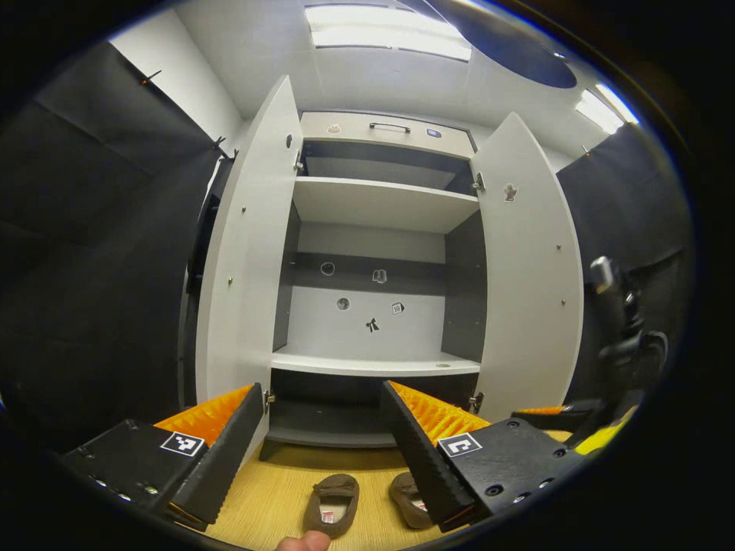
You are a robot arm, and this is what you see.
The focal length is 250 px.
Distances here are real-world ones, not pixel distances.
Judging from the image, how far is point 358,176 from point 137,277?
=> Approximately 870 millimeters.
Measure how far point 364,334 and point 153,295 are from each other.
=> Approximately 799 millimeters.
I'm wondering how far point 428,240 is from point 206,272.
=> Approximately 743 millimeters.
